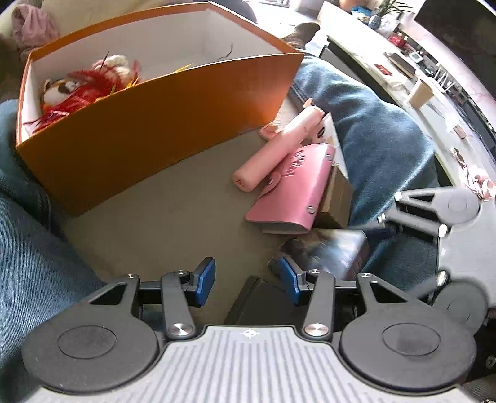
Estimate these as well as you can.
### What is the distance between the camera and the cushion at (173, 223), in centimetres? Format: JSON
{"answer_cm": 23.0}

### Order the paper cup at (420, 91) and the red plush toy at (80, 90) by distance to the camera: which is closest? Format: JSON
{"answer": "red plush toy"}

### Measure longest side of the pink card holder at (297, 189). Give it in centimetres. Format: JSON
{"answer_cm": 10.9}

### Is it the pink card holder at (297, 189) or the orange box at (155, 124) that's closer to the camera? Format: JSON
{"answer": "orange box"}

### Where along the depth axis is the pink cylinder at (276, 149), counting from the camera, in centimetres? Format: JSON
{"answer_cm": 26.7}

